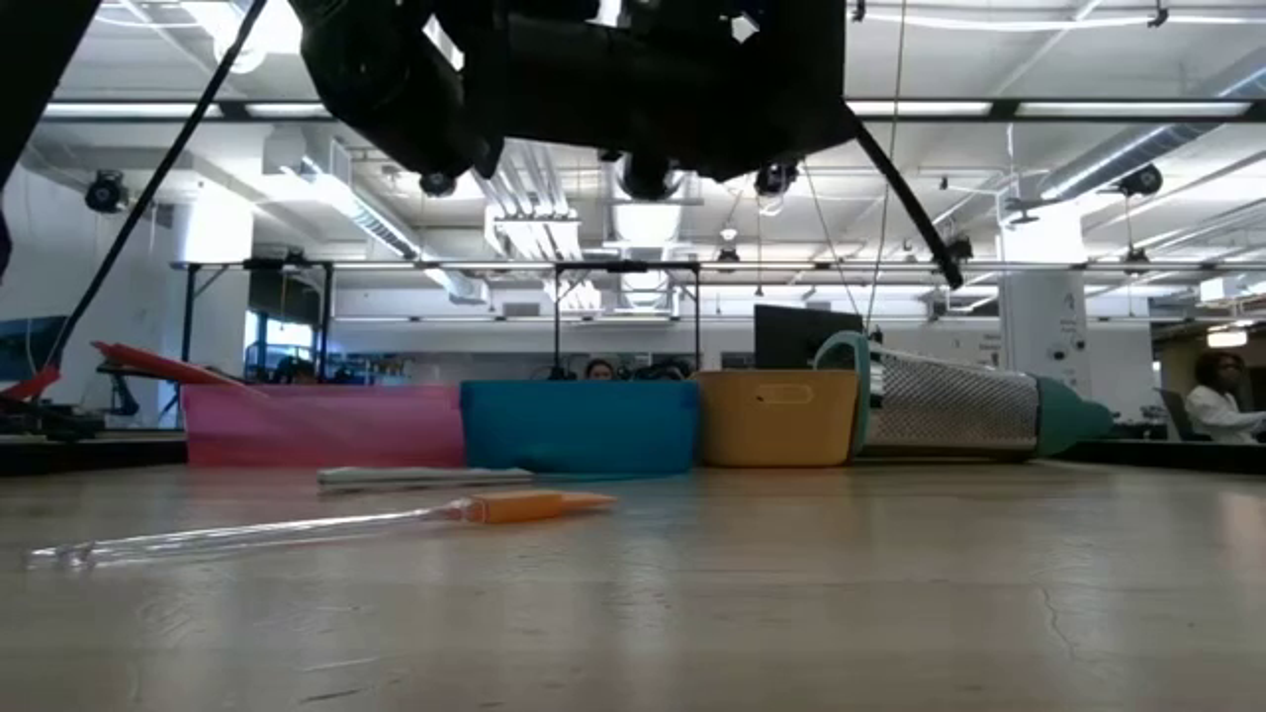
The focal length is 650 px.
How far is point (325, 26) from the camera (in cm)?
29.6
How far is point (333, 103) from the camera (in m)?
0.291
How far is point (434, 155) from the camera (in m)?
0.335
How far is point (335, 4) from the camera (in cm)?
29.7
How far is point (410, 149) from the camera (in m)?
0.325
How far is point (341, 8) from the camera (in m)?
0.296
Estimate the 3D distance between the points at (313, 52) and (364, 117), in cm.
4.0
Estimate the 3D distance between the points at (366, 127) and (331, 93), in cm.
2.0
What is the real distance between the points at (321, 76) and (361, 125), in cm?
2.6
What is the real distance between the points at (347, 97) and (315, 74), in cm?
2.2
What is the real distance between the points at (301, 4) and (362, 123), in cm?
7.5
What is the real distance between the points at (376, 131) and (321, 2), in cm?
6.4
